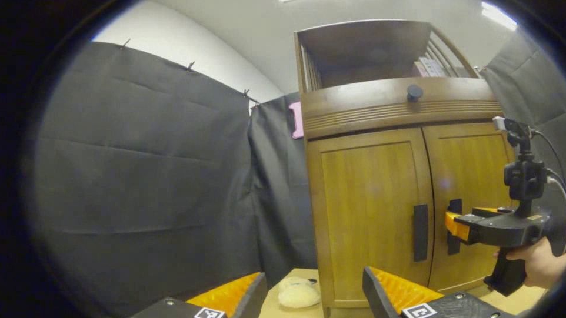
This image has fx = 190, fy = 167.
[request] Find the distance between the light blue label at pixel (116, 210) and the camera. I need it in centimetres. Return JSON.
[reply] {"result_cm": null}
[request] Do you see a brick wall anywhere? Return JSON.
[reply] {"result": false}
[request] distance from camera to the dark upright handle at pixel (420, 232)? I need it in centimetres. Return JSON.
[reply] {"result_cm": 25.7}
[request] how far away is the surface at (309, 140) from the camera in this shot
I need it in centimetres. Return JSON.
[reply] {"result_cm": 39.1}
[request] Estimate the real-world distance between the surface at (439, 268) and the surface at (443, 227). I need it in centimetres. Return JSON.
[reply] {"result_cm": 11.3}
